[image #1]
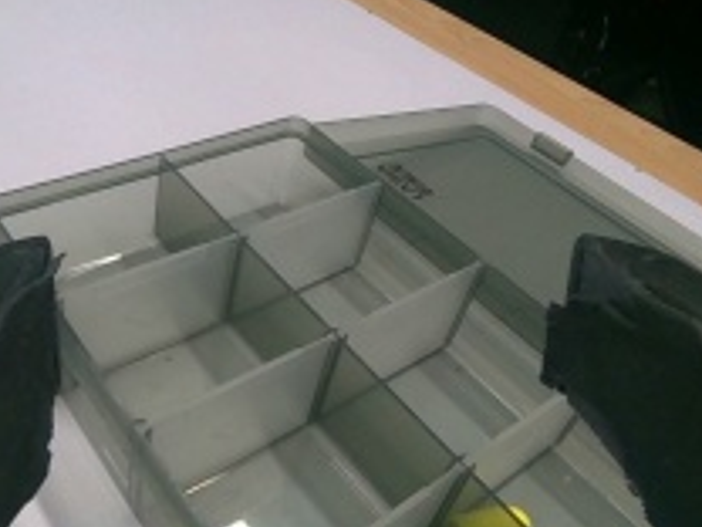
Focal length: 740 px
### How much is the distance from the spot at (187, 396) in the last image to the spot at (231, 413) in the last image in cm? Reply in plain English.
Roughly 4.2 centimeters in a straight line.

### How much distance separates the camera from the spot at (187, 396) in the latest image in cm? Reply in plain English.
It's roughly 23.1 centimeters from the lens.

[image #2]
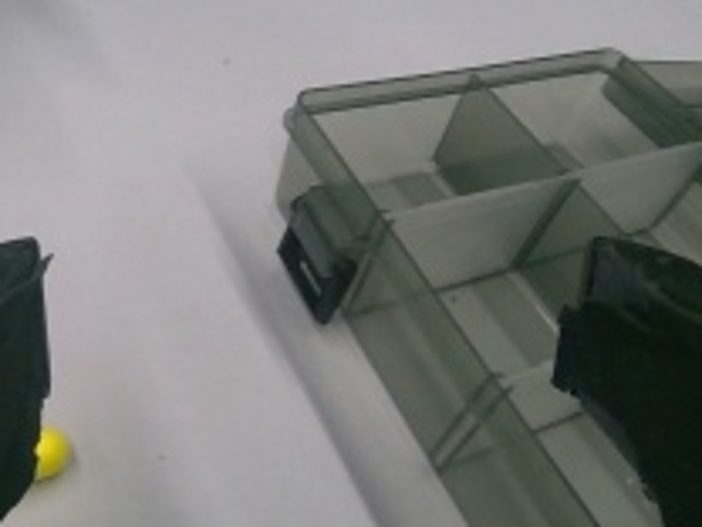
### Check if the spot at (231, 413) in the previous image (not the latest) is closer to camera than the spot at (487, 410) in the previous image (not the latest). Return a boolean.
true

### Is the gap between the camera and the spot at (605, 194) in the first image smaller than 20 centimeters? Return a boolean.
false

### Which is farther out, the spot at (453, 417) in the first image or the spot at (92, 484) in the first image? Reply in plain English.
I'd go with the spot at (453, 417) in the first image.

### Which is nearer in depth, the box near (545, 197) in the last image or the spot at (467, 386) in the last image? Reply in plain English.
That's the spot at (467, 386) in the last image.

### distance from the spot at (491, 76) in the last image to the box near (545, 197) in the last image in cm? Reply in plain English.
Close to 5.0 centimeters.

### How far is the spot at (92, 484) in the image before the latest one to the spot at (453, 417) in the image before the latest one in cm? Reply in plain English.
Roughly 11.8 centimeters.

